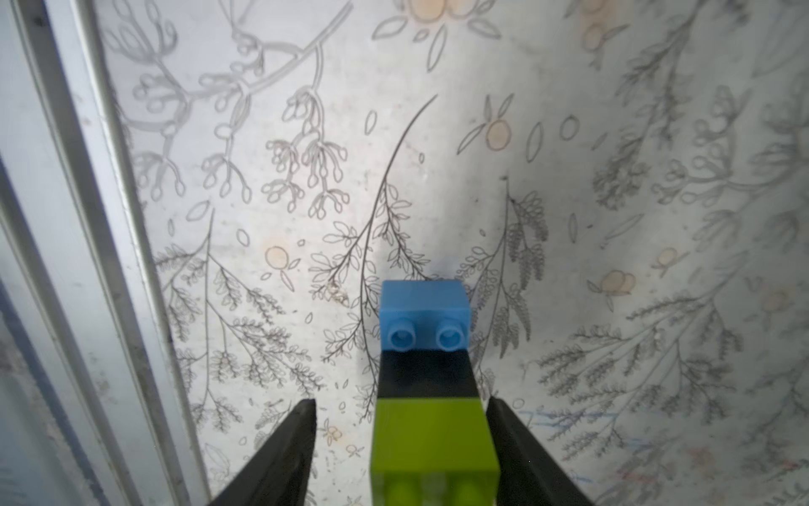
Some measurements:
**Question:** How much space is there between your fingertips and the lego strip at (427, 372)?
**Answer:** Approximately 1.7 centimetres.

